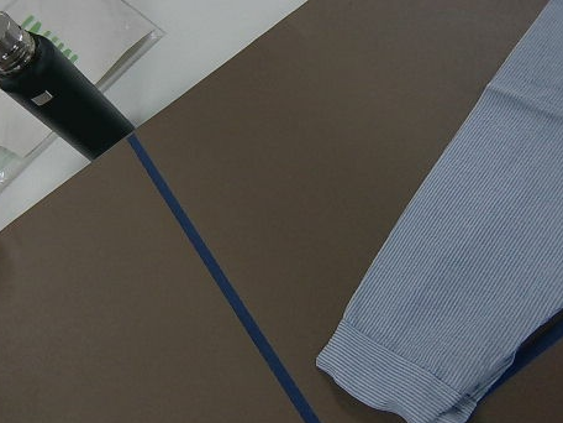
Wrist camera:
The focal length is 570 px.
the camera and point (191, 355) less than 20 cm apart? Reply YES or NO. NO.
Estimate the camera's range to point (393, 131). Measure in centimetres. Looks like 52.1 cm.
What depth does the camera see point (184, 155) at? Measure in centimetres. The depth is 57.6 cm.
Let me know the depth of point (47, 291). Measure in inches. Its depth is about 22.0 in.
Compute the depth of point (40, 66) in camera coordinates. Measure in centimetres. 57.0 cm from the camera.
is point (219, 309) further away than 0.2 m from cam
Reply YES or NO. YES.
